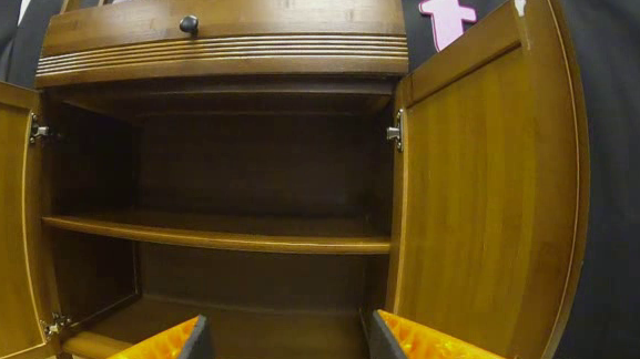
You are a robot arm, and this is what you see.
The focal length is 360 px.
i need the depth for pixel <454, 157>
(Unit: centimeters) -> 30.8 cm
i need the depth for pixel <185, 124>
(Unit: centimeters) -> 80.1 cm
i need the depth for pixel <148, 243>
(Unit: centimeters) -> 83.2 cm
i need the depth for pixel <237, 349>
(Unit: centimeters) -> 62.2 cm
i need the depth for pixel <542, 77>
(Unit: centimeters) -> 17.1 cm
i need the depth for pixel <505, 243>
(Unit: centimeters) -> 21.8 cm
